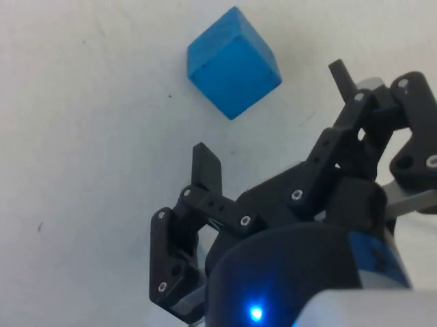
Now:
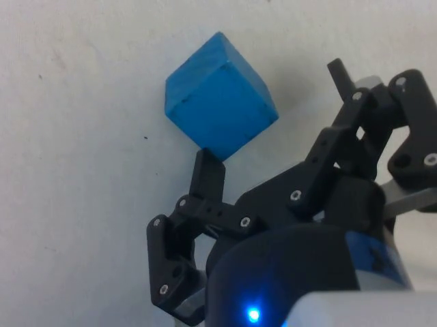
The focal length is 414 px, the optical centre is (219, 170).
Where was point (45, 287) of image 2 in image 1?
[82, 222]
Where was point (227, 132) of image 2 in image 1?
[239, 93]
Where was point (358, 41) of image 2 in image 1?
[355, 16]
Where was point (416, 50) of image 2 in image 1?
[407, 23]
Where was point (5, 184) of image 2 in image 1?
[52, 132]
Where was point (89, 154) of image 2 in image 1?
[122, 109]
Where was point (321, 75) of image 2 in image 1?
[322, 45]
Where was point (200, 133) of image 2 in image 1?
[216, 94]
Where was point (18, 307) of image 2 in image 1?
[59, 238]
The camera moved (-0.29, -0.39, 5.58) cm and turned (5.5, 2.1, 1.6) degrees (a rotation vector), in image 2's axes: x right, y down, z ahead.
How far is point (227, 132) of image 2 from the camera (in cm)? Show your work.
In image 1: (239, 93)
Lens distortion: small
With the camera's turn undone = (239, 93) rotated by (-5.5, -2.1, -1.6) degrees = (222, 133)
Parallax in x = 222 − 227 = -5 px, too small to triangulate
Estimated depth ≈ 25.0 cm
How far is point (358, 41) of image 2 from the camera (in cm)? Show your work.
In image 1: (355, 16)
Lens distortion: small
With the camera's turn undone = (355, 16) rotated by (-5.5, -2.1, -1.6) degrees = (331, 58)
Parallax in x = 331 − 358 = -27 px
Pixels from centre = 331 − 219 = 112 px
Depth = (focal length × move right − pixels from centre × move ahead) ÷ parallax = (414 × (-0.29) − 112 × 5.58) ÷ (-27) = (-120.06 − 624.96) ÷ (-27) = -745.02 ÷ (-27) = 27.6 cm
